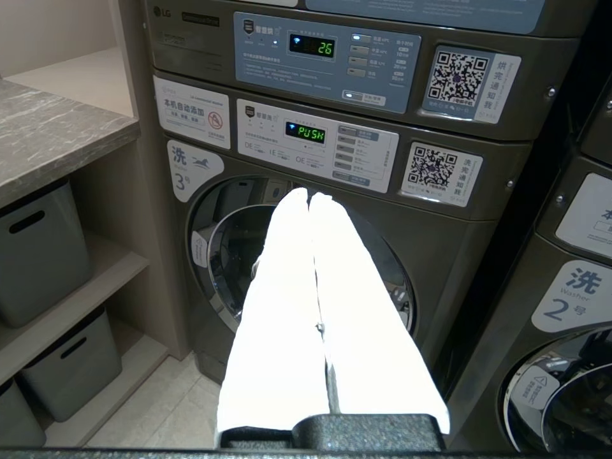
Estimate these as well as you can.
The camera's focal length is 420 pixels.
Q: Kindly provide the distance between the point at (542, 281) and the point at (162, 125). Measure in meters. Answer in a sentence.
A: The vector from the point at (542, 281) to the point at (162, 125) has a length of 0.730 m.
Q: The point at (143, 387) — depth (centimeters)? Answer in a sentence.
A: Relative to the camera, the point at (143, 387) sits at a depth of 134.7 cm.
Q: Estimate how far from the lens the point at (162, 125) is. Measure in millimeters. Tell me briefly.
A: The point at (162, 125) is at a depth of 827 mm.
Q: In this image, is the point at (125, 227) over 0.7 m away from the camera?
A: Yes.
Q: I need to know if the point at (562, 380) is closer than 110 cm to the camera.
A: Yes.
